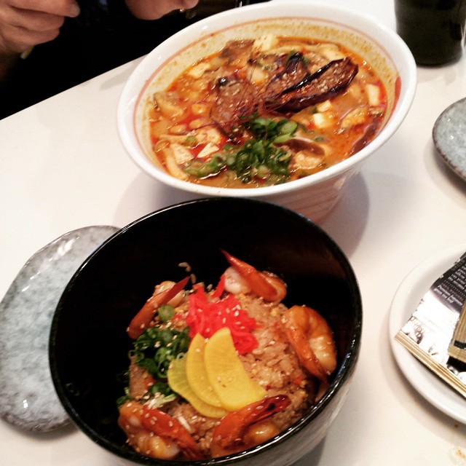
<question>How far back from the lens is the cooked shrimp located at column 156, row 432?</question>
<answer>37.2cm.</answer>
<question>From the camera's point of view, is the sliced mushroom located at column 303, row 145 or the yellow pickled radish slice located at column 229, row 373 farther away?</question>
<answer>The sliced mushroom.</answer>
